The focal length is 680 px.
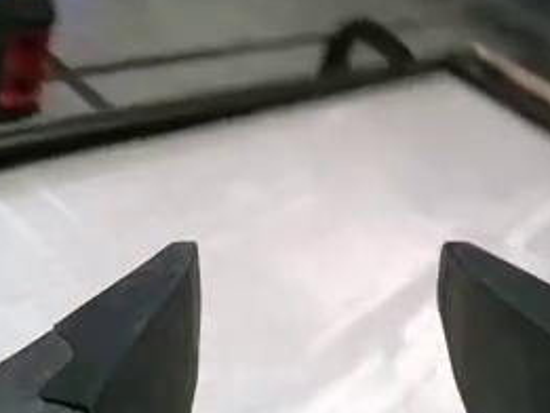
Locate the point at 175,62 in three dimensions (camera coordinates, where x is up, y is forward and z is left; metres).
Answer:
(0.564, 2.623, 0.388)

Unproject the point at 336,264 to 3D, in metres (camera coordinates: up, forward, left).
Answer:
(-0.037, 0.446, -0.039)

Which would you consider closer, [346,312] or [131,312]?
[131,312]

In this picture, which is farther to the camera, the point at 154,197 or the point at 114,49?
the point at 114,49

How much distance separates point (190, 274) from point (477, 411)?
43 millimetres

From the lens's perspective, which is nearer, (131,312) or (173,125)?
(131,312)

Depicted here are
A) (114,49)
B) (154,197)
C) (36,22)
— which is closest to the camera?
(154,197)

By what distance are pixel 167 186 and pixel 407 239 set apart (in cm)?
17.8

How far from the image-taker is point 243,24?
318.0cm

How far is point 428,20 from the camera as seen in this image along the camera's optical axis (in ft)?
13.959

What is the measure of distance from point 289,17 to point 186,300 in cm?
352.6

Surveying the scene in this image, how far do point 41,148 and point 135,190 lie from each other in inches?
2.56

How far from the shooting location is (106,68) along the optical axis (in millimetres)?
2382

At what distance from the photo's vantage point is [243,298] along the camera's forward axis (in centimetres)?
39.2

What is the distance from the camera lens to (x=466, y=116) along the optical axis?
2.425 ft

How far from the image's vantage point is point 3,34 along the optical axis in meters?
1.679

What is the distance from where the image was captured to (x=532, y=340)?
7.8 centimetres

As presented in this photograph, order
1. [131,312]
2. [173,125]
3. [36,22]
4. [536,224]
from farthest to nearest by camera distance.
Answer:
[36,22], [536,224], [173,125], [131,312]

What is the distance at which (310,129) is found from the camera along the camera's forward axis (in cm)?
58.7

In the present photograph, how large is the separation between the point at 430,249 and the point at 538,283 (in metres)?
0.416

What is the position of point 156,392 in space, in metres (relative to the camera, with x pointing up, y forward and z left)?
(-0.022, 0.081, 0.014)

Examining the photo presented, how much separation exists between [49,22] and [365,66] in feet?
4.220

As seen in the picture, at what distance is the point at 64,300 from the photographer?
0.346 metres
